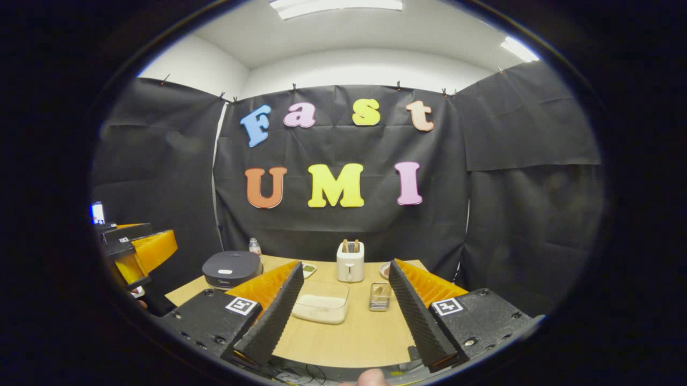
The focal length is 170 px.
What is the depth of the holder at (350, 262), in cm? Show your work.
Real size ≈ 12.4 cm
Edge pixels: (336, 261), (364, 261)
Size in pixels = 364 - 336 = 28 px
Depth = focal length * real size / size in pixels = 170 * 12.4 / 28 = 75.3 cm
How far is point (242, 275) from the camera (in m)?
0.417
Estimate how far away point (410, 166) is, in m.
1.086
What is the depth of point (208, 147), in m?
0.932
